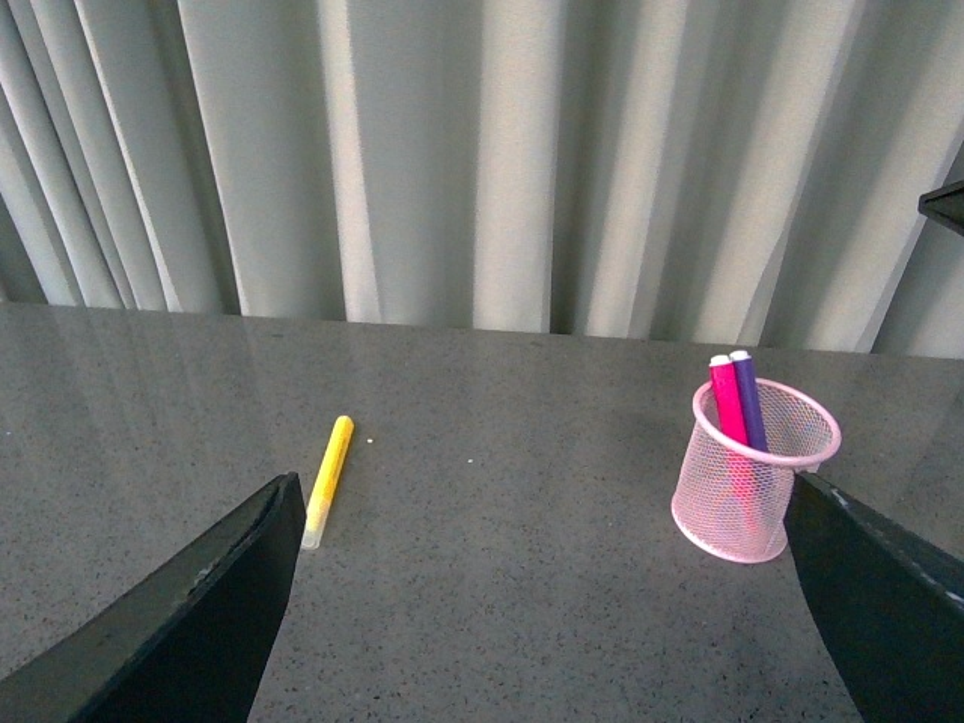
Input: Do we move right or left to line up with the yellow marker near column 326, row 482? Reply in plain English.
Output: For alignment with the yellow marker near column 326, row 482, the direction of travel is left.
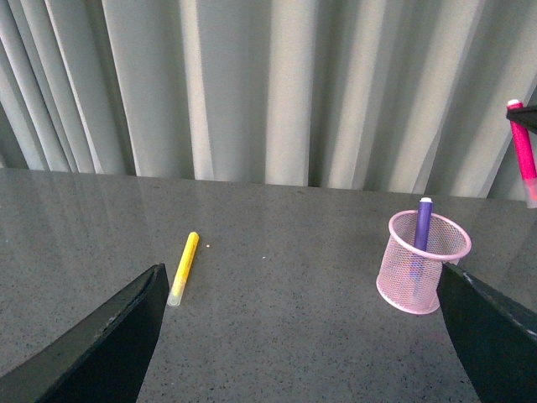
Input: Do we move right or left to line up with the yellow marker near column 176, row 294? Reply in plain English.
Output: For alignment with the yellow marker near column 176, row 294, the direction of travel is left.
